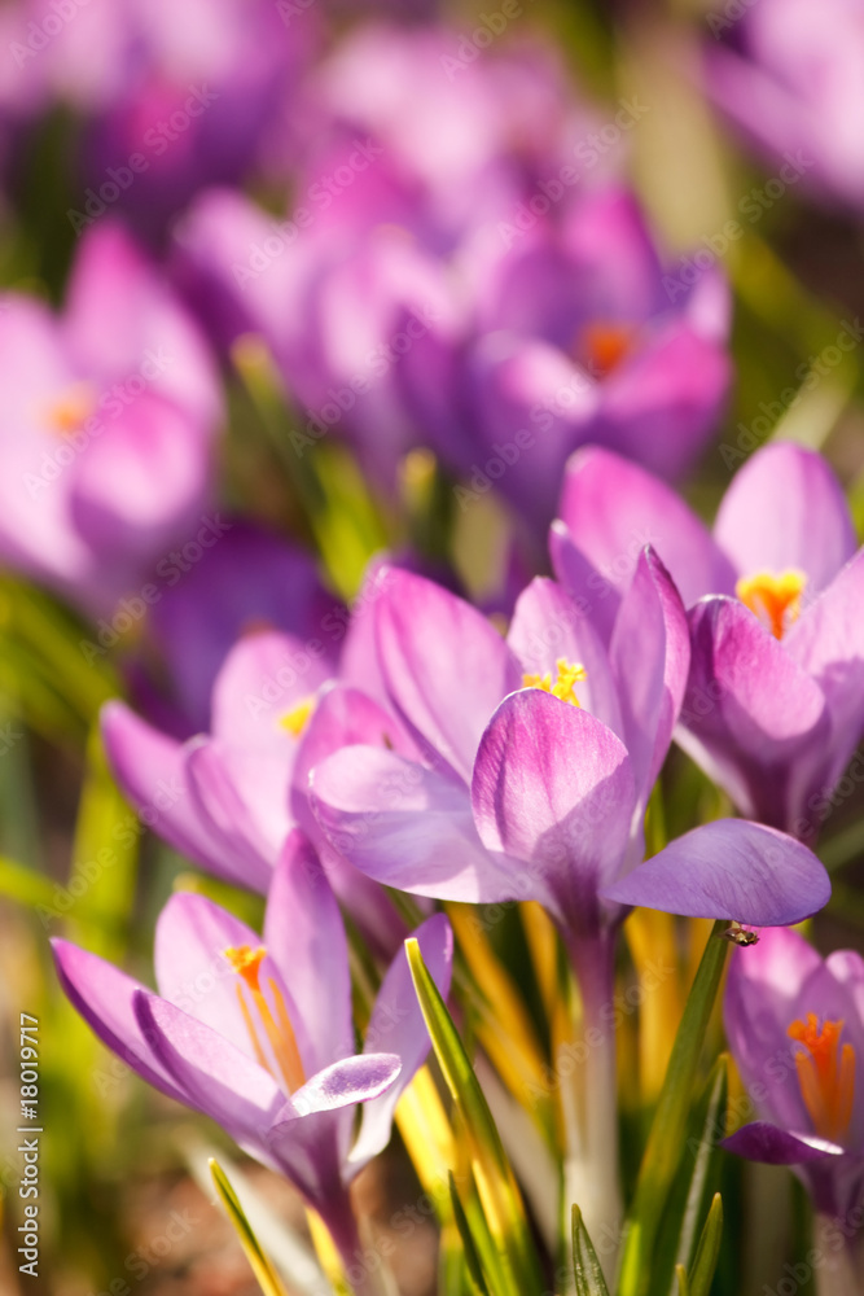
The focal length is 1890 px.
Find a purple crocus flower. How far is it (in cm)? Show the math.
Location: (548, 795)
Edges: (419, 577), (615, 1235)
Apparent size = sqrt((615 - 419)**2 + (1235 - 577)**2) = 687 px
Real size ~ 8.3 cm
Depth = focal length * real size / apparent size = 1890 * 8.3 / 687 = 22.8 cm
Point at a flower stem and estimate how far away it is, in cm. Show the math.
Location: (592, 1104)
Edges: (592, 938), (610, 1281)
Apparent size = sqrt((610 - 592)**2 + (1281 - 938)**2) = 343 px
Real size ~ 4.5 cm
Depth = focal length * real size / apparent size = 1890 * 4.5 / 343 = 24.8 cm
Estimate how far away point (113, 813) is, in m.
0.347
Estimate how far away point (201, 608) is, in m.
0.341
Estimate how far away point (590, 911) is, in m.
0.233
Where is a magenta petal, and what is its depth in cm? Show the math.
Location: (403, 1028)
Edges: (359, 1168), (437, 914)
Apparent size = sqrt((437 - 359)**2 + (1168 - 914)**2) = 266 px
Real size ~ 3.2 cm
Depth = focal length * real size / apparent size = 1890 * 3.2 / 266 = 22.7 cm
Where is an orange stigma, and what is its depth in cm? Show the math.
Location: (266, 1018)
Edges: (240, 945), (294, 1090)
Apparent size = sqrt((294 - 240)**2 + (1090 - 945)**2) = 155 px
Real size ~ 1.9 cm
Depth = focal length * real size / apparent size = 1890 * 1.9 / 155 = 23.2 cm
